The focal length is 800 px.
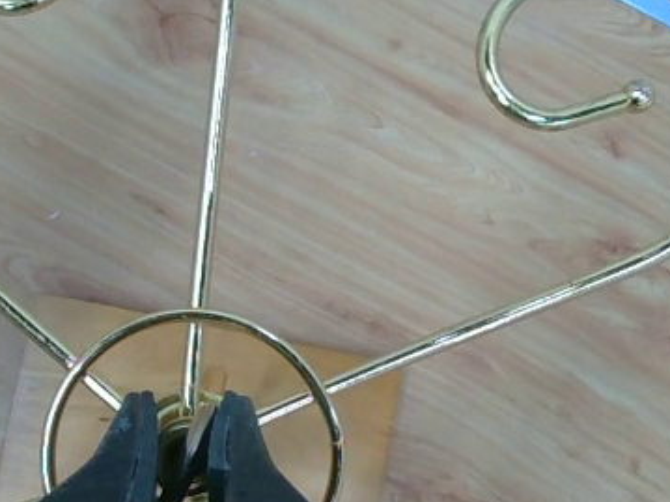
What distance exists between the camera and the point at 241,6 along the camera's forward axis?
50.6 centimetres

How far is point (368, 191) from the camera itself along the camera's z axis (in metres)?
0.50

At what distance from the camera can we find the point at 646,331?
0.51 m

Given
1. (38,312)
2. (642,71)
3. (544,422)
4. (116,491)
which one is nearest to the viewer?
(116,491)

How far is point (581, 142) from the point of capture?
0.53 m

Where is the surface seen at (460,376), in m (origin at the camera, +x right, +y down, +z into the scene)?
(0.072, 0.075, 0.486)

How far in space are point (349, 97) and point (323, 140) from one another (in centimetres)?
3.2

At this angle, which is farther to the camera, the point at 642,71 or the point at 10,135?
the point at 642,71

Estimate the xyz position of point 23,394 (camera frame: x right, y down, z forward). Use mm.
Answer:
(-180, 83, 441)

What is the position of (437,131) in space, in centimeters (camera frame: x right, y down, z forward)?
(6.0, -7.2, 51.2)

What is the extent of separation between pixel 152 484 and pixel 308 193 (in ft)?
1.31

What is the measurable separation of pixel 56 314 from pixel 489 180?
0.27 metres

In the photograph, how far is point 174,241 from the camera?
47.2 cm

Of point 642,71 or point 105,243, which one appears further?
point 642,71

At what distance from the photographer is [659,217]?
0.53 meters

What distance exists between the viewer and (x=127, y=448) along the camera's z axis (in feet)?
0.35

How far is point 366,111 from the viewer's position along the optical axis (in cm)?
50.7

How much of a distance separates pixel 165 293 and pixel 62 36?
17.2cm

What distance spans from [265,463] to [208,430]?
0.02 metres

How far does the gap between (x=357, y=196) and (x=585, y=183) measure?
0.465 ft

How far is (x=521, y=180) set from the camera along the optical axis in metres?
0.52

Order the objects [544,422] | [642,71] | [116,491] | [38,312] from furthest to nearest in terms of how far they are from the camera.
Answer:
[642,71] > [544,422] > [38,312] > [116,491]

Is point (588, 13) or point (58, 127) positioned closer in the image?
point (58, 127)
